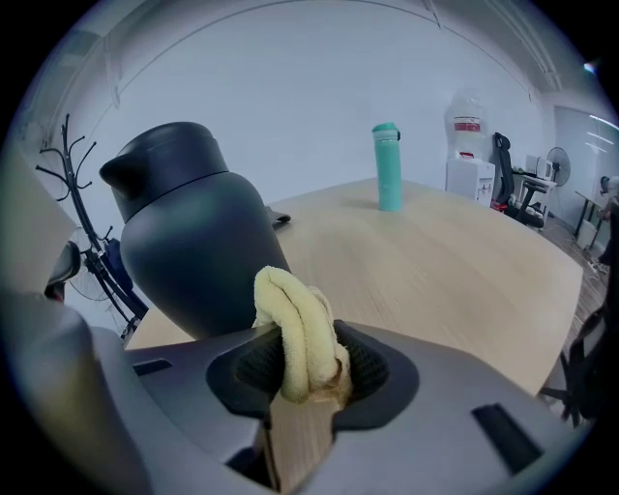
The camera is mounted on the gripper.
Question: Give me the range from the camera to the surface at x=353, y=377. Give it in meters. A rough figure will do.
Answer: 0.08 meters.

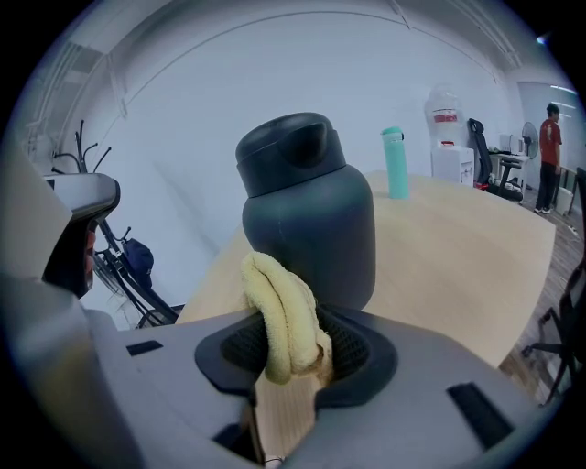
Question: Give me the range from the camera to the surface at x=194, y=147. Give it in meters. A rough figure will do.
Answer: 0.75 meters.

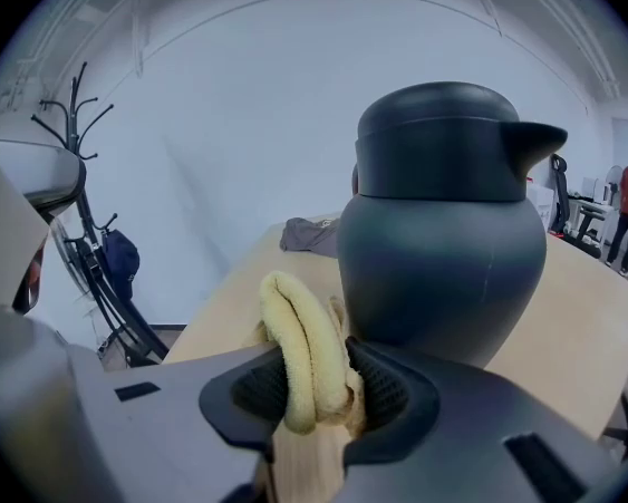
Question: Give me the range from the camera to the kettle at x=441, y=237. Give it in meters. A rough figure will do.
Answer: 0.06 meters.

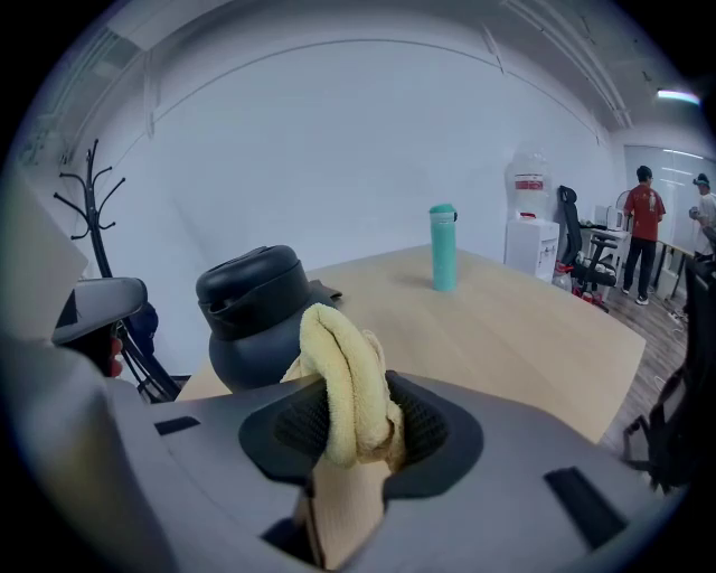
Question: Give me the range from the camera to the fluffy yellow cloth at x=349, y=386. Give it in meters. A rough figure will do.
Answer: 0.09 meters.

